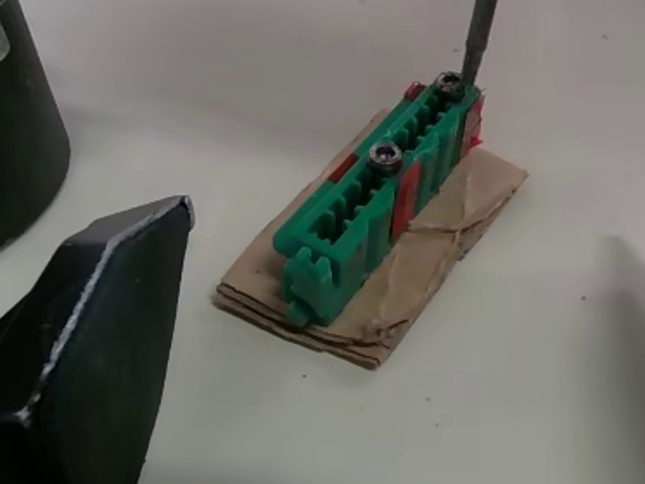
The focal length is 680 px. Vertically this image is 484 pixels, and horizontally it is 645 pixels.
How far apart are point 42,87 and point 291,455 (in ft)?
0.229

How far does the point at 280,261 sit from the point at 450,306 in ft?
0.088

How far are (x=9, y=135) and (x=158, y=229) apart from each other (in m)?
0.032

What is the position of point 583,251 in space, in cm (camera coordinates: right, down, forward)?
(4.2, 0.2, 10.9)

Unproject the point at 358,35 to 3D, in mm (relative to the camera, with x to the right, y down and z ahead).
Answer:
(8, -46, 148)

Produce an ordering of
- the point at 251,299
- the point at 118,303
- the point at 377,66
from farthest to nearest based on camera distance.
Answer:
1. the point at 377,66
2. the point at 251,299
3. the point at 118,303

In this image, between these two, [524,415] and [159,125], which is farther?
[159,125]

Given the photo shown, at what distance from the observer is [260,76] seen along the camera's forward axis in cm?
13.9

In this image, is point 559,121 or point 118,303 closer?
point 118,303

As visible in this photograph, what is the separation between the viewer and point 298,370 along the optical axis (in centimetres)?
9.7

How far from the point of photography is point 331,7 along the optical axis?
0.156 m

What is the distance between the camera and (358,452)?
90mm

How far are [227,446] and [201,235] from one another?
3.6 centimetres

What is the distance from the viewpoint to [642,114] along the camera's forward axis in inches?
5.12

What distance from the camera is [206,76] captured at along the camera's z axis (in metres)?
0.140

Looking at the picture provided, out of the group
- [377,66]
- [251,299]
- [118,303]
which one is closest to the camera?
[118,303]

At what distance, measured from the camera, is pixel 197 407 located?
3.70 inches

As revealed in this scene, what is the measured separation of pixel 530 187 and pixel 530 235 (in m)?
0.011

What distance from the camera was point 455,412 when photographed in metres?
0.092

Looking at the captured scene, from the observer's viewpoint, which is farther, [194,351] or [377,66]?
[377,66]

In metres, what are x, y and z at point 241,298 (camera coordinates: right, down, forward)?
(-0.012, 0.008, 0.104)

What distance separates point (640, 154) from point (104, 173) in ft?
0.321

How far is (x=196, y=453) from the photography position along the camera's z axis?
90 mm
